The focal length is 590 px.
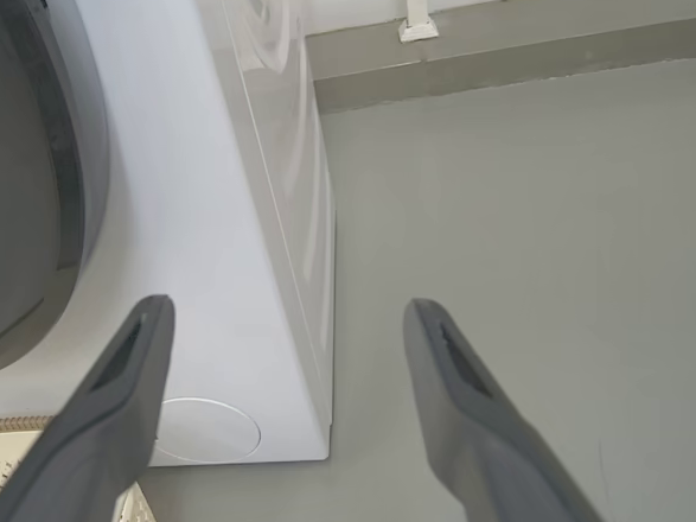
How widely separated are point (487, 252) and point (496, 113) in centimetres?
34.2

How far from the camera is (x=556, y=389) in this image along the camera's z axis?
0.57 meters

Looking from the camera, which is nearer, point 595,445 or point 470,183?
point 595,445

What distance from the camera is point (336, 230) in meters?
0.80

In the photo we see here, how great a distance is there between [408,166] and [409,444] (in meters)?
0.46

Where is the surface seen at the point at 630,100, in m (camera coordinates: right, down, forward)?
(0.436, -0.251, 0.934)

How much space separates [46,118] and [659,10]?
3.480 ft

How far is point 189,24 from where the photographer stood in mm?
271

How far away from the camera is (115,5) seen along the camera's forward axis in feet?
0.86

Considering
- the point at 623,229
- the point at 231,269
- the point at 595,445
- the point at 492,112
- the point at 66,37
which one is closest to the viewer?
the point at 66,37

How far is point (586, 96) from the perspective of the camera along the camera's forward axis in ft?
3.16

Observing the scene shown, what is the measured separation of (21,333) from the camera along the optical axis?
1.140 feet

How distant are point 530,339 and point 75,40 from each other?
51.7cm

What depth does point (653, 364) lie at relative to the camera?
0.58m

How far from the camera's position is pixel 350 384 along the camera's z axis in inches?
24.00

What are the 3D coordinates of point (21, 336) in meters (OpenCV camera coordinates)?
(-0.210, 0.050, 0.350)

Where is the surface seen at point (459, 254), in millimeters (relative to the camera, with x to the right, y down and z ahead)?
(135, -8, 735)

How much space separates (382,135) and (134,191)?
0.69 metres

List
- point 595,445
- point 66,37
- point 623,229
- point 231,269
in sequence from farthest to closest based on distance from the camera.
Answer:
point 623,229 → point 595,445 → point 231,269 → point 66,37

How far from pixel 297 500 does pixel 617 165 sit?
23.95 inches

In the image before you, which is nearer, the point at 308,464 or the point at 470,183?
the point at 308,464

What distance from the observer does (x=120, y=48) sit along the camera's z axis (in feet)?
0.91
